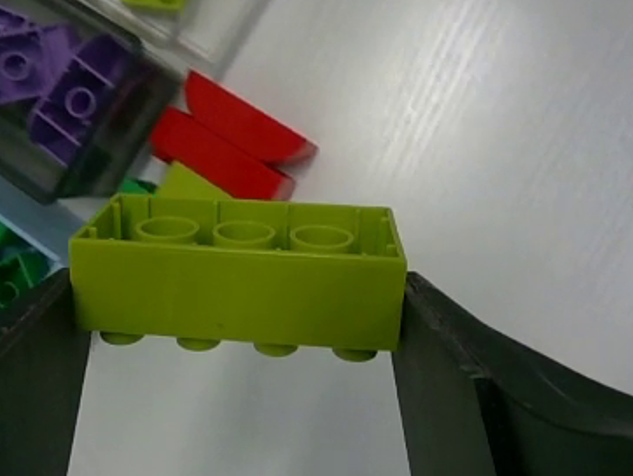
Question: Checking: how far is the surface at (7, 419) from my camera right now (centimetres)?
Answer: The surface at (7, 419) sits about 9.8 centimetres away.

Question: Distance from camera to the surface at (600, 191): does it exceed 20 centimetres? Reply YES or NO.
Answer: YES

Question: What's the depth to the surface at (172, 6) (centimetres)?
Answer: 31.0 centimetres.

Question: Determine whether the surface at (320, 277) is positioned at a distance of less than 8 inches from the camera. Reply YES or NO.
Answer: YES

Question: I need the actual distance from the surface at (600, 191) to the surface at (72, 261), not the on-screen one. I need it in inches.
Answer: I'd say 9.8 inches.

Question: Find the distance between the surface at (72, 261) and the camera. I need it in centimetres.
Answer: Its depth is about 12.6 centimetres.

